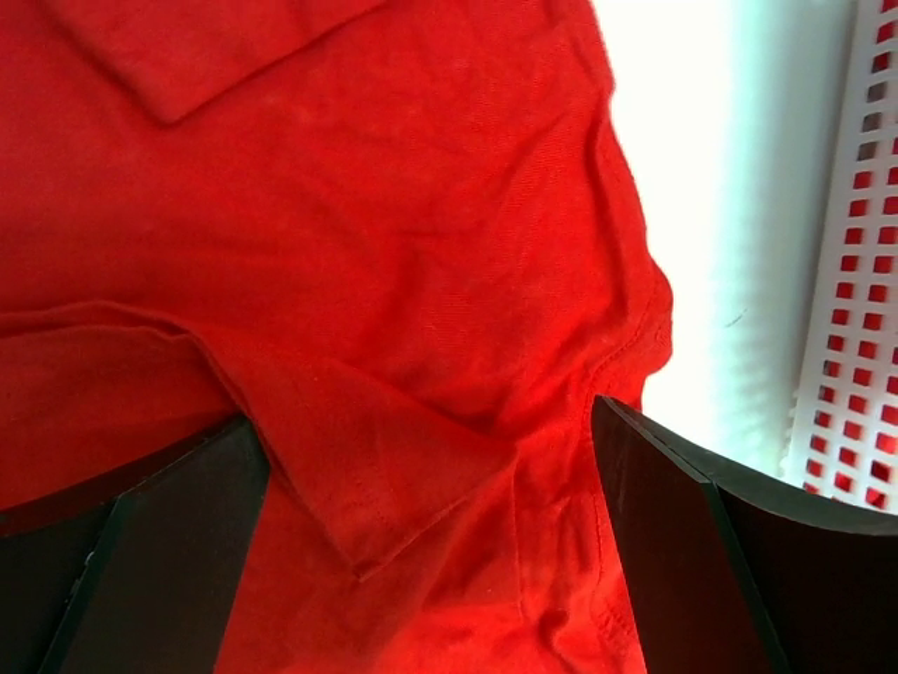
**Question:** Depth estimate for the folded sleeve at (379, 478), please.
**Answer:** 15.8cm.

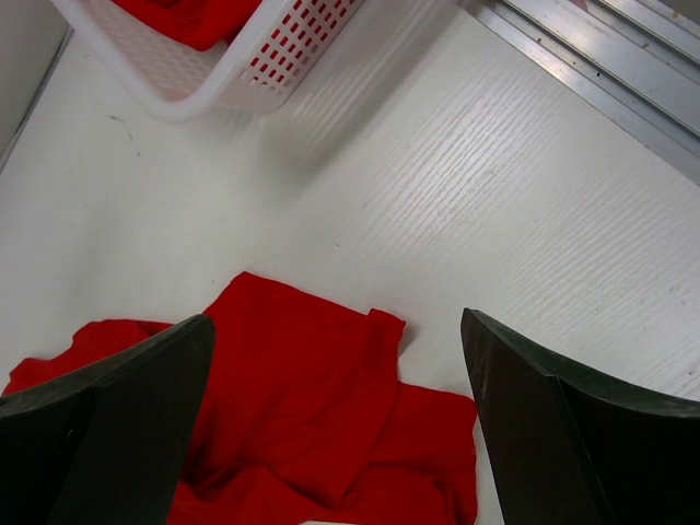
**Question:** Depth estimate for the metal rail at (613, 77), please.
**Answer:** 25.2cm.

